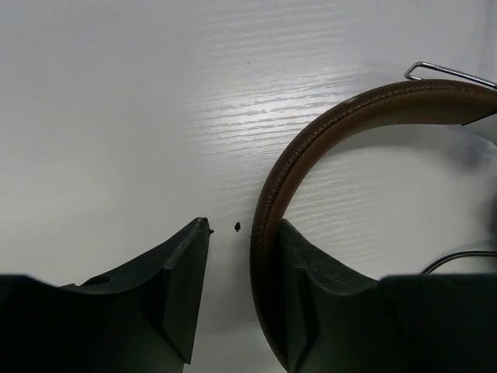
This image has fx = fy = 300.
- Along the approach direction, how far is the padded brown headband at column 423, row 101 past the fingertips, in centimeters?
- About 2.4 cm
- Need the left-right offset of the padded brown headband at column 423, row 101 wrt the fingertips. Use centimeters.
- Right: 7.6 cm
